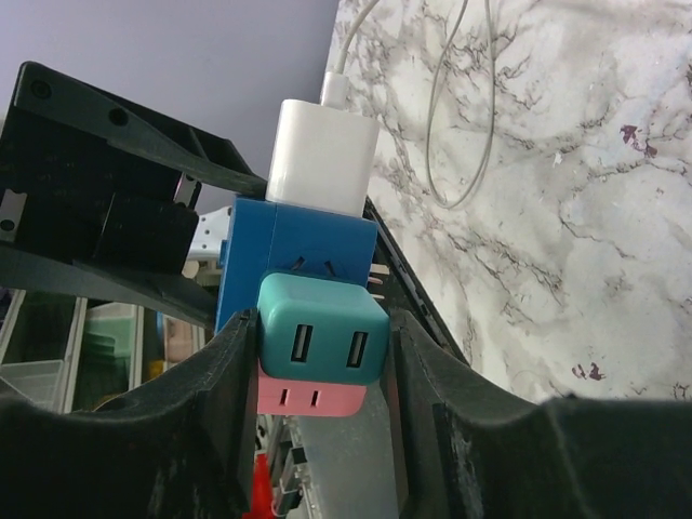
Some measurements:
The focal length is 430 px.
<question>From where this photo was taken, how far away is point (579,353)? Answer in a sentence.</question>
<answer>The distance between the lens and point (579,353) is 25.7 centimeters.</answer>
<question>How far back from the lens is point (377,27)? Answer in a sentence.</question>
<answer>The z-distance from the camera to point (377,27) is 49.6 centimeters.</answer>
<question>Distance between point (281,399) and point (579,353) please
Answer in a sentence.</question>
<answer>Between point (281,399) and point (579,353), the distance is 19.1 centimeters.</answer>
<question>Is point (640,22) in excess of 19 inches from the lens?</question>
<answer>No</answer>
